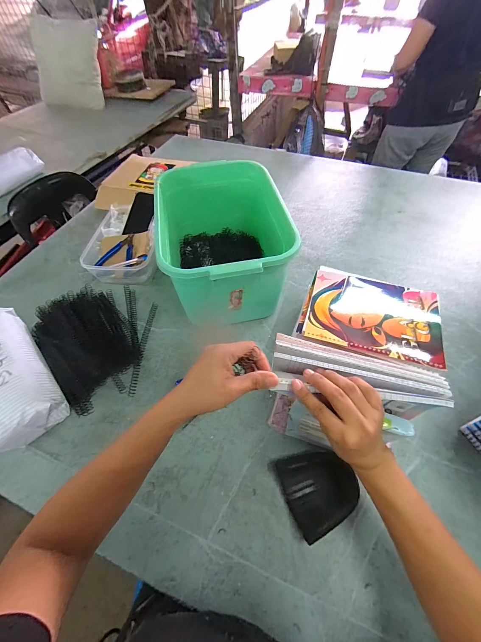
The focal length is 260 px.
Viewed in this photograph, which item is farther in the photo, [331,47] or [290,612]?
[331,47]

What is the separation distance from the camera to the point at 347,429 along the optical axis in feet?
0.880

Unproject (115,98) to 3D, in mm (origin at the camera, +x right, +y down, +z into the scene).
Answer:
(-922, -1641, 1921)

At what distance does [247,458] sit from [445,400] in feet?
0.930

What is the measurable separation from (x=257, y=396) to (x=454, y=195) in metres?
0.919

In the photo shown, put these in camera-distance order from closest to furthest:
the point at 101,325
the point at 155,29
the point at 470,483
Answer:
the point at 470,483 < the point at 101,325 < the point at 155,29

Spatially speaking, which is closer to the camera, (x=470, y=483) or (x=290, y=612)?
(x=290, y=612)

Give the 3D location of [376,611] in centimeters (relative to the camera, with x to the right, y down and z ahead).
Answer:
(16.7, 35.9, 32.2)

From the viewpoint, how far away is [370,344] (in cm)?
38.3

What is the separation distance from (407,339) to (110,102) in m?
2.517

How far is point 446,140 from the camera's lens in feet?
4.561

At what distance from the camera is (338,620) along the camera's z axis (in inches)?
12.58

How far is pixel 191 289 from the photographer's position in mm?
456

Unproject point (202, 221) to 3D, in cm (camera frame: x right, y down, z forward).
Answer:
(-10.0, -26.1, 68.6)

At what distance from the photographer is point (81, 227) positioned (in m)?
0.783

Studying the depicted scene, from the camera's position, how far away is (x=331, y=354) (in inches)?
12.47

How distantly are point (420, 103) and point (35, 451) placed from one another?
1.992 meters

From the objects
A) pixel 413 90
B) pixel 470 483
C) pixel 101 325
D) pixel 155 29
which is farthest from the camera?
pixel 155 29

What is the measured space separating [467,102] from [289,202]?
1221mm

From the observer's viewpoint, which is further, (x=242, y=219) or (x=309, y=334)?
(x=242, y=219)

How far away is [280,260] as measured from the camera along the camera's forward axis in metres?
0.414

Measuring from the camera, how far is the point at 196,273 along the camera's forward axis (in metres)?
0.391

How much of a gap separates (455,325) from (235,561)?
23.42 inches
